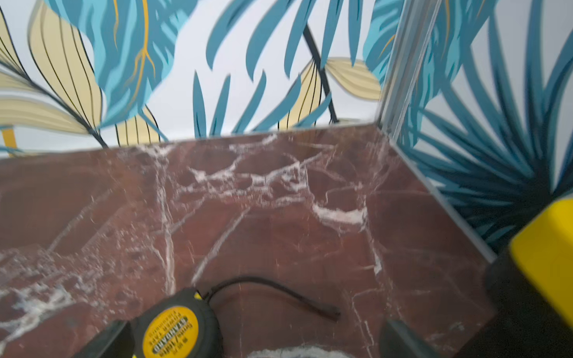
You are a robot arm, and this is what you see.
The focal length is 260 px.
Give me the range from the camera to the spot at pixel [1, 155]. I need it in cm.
40.2
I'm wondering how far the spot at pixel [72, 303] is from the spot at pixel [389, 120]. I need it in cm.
53.4
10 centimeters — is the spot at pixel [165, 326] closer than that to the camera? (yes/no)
No
